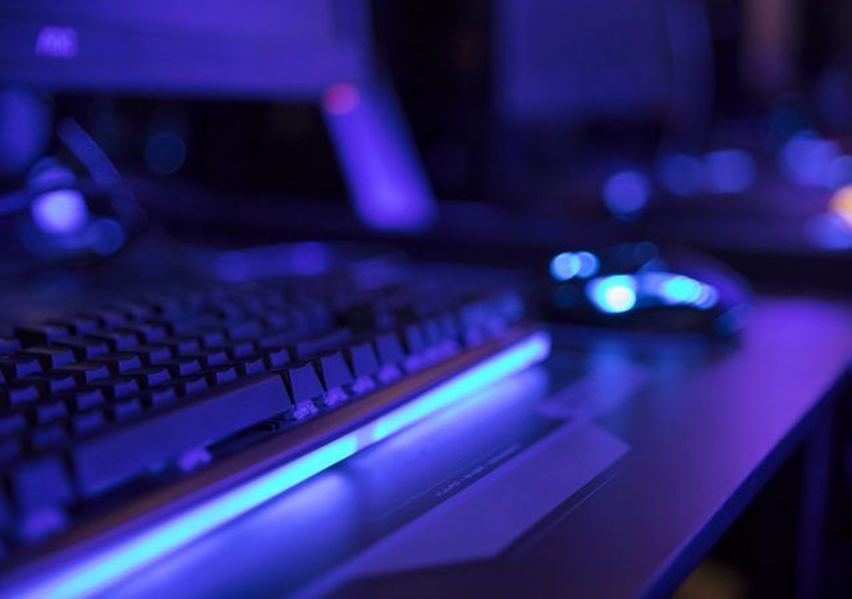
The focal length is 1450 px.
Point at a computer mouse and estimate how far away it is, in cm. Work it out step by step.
Position in the image: (647, 290)
Edge pixels: (546, 282), (748, 298)
Size in pixels = √((748 − 546)² + (298 − 282)²) = 203 px
Real size ≈ 10.9 cm
Depth = focal length × real size / size in pixels = 1450 × 10.9 / 203 = 77.9 cm
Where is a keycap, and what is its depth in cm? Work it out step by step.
Position in the image: (176, 430)
Edge pixels: (75, 470), (282, 388)
Size in pixels = √((282 − 75)² + (470 − 388)²) = 223 px
Real size ≈ 8.5 cm
Depth = focal length × real size / size in pixels = 1450 × 8.5 / 223 = 55.3 cm
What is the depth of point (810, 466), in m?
0.71
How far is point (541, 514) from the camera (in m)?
0.57
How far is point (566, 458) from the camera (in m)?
0.61
